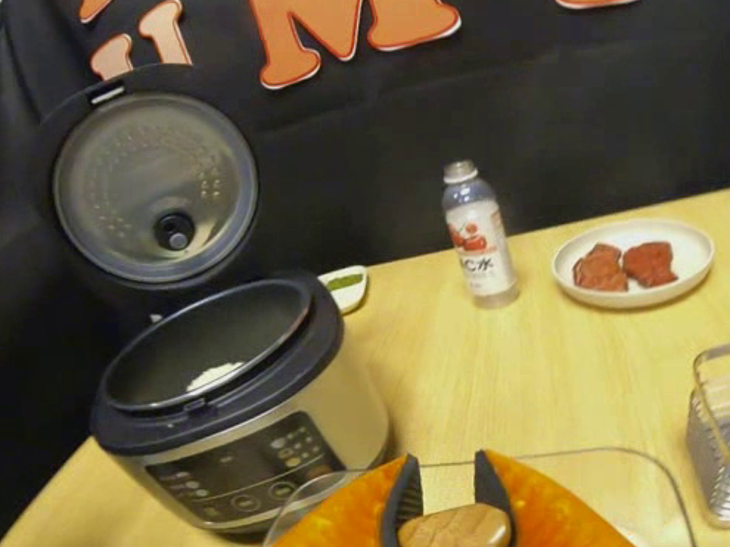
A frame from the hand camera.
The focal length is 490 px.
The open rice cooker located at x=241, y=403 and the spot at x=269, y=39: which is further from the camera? spot at x=269, y=39
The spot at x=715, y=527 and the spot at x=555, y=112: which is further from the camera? spot at x=555, y=112
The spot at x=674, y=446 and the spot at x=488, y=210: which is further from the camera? spot at x=488, y=210
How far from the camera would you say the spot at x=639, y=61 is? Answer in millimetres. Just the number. 575
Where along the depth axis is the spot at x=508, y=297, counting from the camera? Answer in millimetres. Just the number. 570
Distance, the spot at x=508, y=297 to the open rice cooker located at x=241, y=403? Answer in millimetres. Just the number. 394
